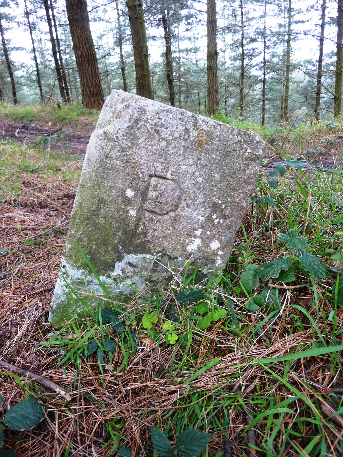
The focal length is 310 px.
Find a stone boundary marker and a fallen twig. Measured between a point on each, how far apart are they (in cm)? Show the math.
Stone boundary marker: at (153, 200), depth ≈ 65.6 cm
Fallen twig: at (286, 286), depth ≈ 63.6 cm
Offset in the image plane ≈ 33.1 cm
Depth offset = 65.6 - 63.6 = 2.0 cm
Total distance = √(offset in the image plane² + depth offset²) = √(33.1² + 2.0²) = 33.2 cm
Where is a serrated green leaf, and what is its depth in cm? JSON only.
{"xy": [24, 415], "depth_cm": 50.7}
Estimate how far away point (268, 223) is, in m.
0.83
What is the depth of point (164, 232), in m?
0.67
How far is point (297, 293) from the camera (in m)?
0.65
